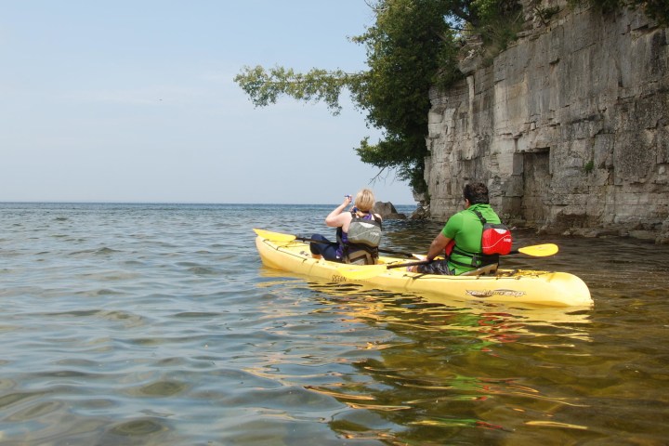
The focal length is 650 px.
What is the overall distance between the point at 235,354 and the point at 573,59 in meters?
13.9

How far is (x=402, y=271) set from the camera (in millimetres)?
7984

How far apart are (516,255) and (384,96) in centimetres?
1607

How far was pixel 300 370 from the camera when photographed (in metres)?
4.31

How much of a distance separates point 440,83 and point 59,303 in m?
19.8

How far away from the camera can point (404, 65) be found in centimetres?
2594

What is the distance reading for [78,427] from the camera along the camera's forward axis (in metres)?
3.30

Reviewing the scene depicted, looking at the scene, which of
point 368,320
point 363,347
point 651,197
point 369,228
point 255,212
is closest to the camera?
point 363,347

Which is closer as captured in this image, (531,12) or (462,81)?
(531,12)

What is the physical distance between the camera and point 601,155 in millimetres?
14922

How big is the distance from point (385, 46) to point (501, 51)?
26.6ft

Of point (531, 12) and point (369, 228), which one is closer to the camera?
point (369, 228)

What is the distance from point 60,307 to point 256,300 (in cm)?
206

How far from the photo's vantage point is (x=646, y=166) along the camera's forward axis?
527 inches

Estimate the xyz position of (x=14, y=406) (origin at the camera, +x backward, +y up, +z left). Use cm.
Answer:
(-361, -103, 179)

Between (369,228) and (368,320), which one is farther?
(369,228)

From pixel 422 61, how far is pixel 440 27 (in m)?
1.61

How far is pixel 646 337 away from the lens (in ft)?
16.8

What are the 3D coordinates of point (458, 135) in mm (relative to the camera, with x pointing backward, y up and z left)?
(-24188, 3285, -4640)

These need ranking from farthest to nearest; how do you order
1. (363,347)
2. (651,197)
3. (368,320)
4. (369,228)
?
(651,197) > (369,228) > (368,320) > (363,347)

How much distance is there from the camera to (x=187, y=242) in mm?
16078

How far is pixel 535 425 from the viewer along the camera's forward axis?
3223mm

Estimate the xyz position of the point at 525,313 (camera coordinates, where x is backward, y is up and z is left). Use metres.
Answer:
(-6.30, -0.88, -1.86)
